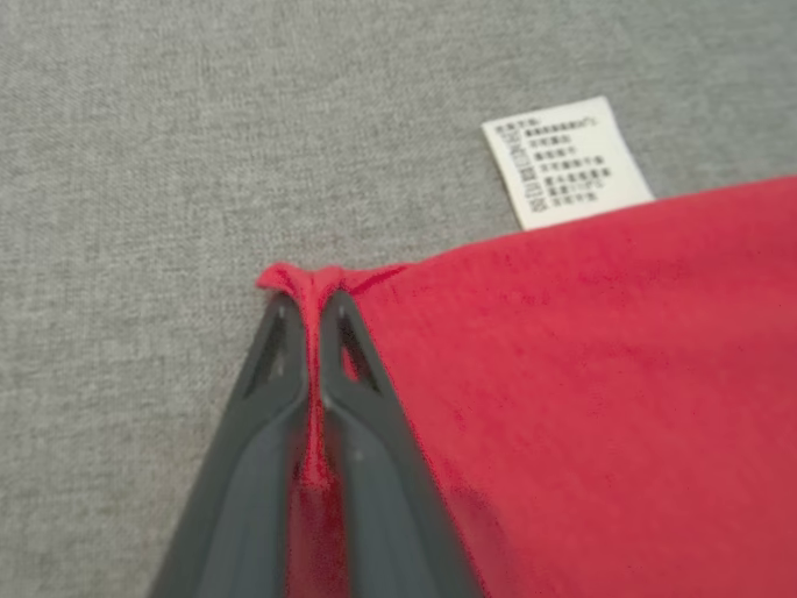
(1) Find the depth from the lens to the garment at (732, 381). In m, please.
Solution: 0.093 m
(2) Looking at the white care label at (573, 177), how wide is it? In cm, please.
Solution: 2.7 cm
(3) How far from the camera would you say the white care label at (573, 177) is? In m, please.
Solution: 0.115 m
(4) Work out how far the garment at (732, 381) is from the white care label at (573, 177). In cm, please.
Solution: 4.6 cm
